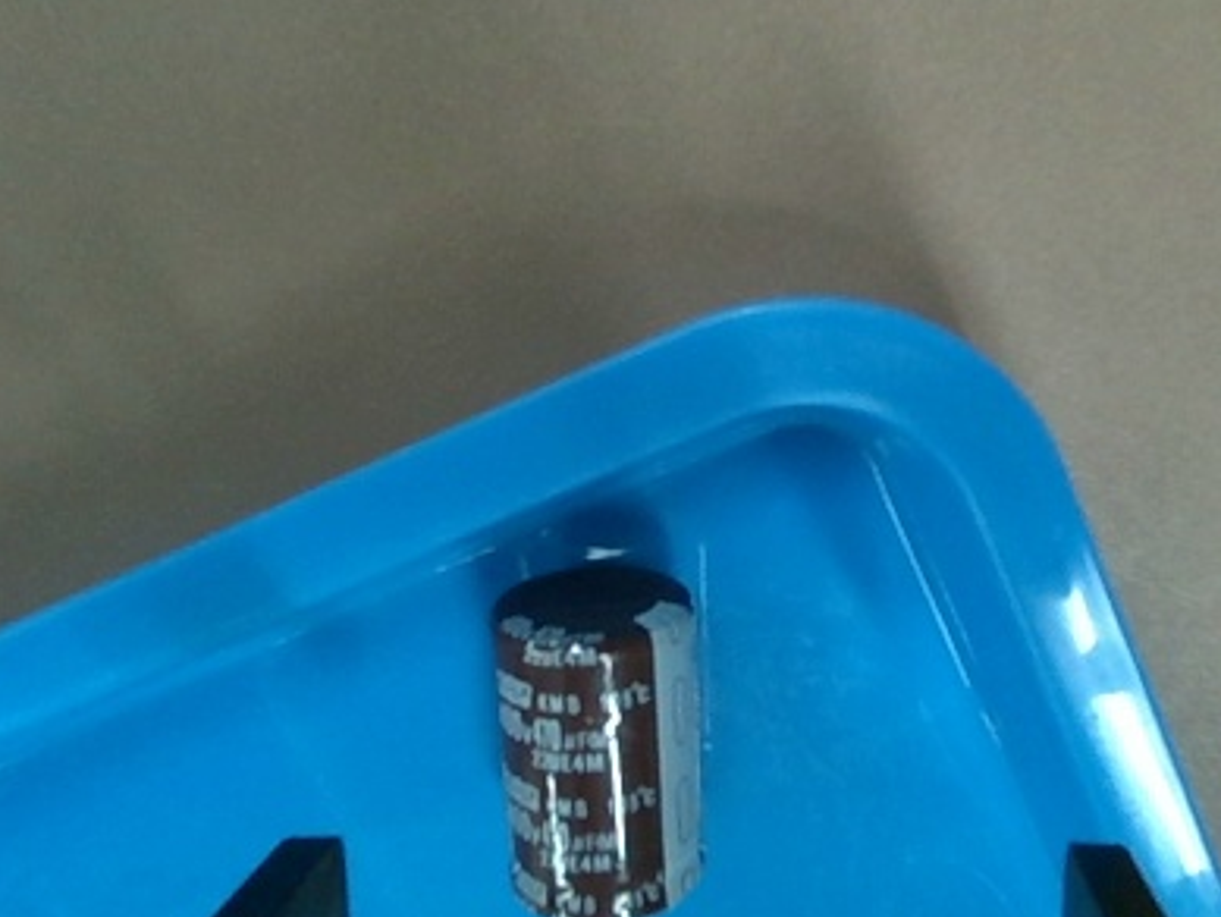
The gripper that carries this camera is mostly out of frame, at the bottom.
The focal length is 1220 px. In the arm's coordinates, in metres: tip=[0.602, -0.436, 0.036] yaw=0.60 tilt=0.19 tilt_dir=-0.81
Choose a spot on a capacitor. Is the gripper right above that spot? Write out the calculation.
Capacitor: at (601, 748)
Spot straight below the gripper: (709, 829)
Error right in the image ≈ -0.014 m
Error up in the image ≈ 0.019 m
Image right, in the arm's axes = (cos(yaw), sin(yaw)) = (cos(0.60), sin(0.60)) = (0.825, 0.565)
Image up, in the arm's axes = (-sin(yaw), cos(yaw)) = (-0.565, 0.825)
Move = error right · image right + error up · image up = -0.014 · (0.825, 0.565) + 0.019 · (-0.565, 0.825) = (-0.022, 0.008) m
Target = tip + move = (0.602, -0.436) + (-0.022, 0.008) = (0.580, -0.428) m
Length of the move = √((-0.022)² + 0.008²) = 0.023 m
Lined up (within 0.02 m)? 0.023 ≥ 0.02, so no
